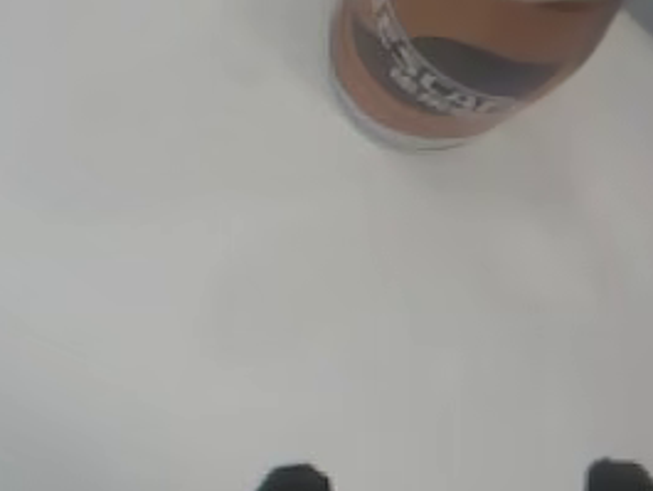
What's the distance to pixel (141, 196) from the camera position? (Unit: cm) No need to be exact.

33 cm

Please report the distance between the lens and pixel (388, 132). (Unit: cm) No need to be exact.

34 cm

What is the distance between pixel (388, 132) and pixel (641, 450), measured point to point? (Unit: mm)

122 mm

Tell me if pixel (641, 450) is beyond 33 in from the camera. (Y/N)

N

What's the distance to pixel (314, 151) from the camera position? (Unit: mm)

347 mm

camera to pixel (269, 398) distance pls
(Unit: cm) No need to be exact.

33 cm

